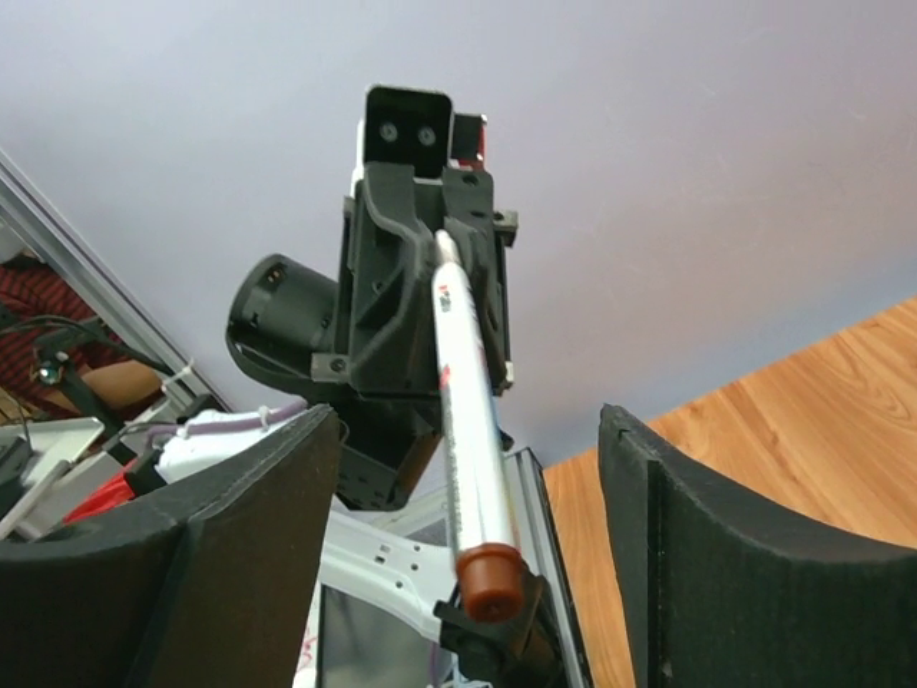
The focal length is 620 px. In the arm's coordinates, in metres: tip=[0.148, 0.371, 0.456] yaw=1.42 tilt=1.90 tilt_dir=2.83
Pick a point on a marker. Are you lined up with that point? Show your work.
Marker: pixel (469, 403)
Spot straight below the gripper: below the image
Gap right in the image ≈ 0.011 m
Gap up in the image ≈ -0.024 m (as if seen from straight overhead; perspective puts the point's pixel above the landing spot)
Image right, in the arm's axes = (cos(yaw), sin(yaw)) = (cos(1.42), sin(1.42)) = (0.150, 0.989)
Image up, in the arm's axes = (-sin(yaw), cos(yaw)) = (-0.989, 0.150)
Move = gap right × image right + gap up × image up = 0.011 × (0.150, 0.989) + (-0.024) × (-0.989, 0.150) = (0.025, 0.007) m
Goal = tip + move = (0.148, 0.371) + (0.025, 0.007) = (0.173, 0.378) m
Distance to move = √(0.025² + 0.007²) = 0.026 m
Lined up (within 0.02 m)? 0.026 ≥ 0.02, so no
